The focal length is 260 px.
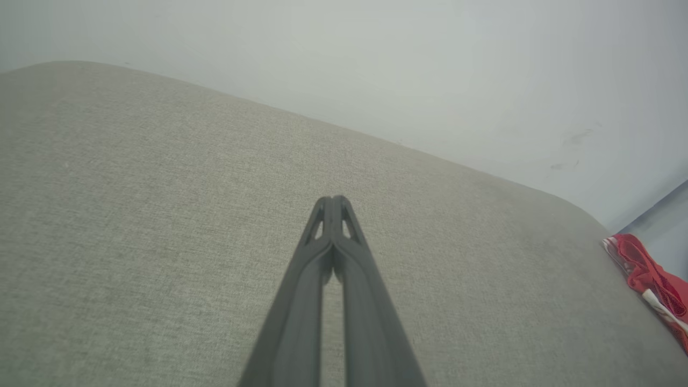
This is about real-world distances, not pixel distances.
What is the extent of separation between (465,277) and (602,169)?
82.5cm

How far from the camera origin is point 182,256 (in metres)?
0.188

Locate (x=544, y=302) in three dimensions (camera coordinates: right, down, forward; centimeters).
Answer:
(21.9, 13.0, 27.8)

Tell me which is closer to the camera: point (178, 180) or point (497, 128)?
point (178, 180)

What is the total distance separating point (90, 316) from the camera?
0.470ft

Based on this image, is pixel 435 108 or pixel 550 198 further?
pixel 435 108

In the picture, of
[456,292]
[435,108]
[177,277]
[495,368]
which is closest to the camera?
[177,277]

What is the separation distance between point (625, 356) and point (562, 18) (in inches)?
24.17

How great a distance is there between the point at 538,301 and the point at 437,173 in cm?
21.7

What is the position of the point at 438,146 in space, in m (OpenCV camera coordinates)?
(0.255, -0.098, 0.701)

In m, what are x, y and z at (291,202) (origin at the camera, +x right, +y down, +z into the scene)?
(-0.052, 0.019, 0.266)

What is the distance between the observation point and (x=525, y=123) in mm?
666

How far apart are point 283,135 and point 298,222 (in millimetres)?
167

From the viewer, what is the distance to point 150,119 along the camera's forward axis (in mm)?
302

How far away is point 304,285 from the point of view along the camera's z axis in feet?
0.216

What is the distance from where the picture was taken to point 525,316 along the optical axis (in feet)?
0.833

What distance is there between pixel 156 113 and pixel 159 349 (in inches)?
10.83

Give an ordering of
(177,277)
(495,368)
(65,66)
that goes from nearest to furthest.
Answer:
(177,277) → (495,368) → (65,66)

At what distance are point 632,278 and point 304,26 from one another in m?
0.711

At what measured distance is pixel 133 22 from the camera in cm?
51.7

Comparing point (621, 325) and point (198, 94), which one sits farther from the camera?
point (198, 94)

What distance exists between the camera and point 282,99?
0.618m

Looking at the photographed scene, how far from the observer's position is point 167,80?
0.411 metres
